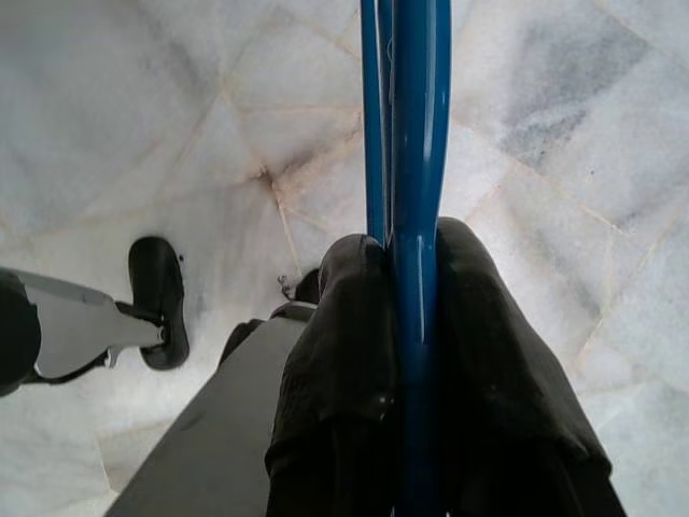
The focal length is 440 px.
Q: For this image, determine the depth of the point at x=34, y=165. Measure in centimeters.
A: About 64.3 centimeters
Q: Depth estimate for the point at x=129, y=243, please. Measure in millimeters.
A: About 653 millimeters
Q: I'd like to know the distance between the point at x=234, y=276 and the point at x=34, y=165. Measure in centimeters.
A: About 33.8 centimeters
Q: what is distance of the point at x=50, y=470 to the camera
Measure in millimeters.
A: About 691 millimeters
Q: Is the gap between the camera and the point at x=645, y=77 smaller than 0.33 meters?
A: No
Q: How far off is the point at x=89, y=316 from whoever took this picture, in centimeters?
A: About 42.4 centimeters
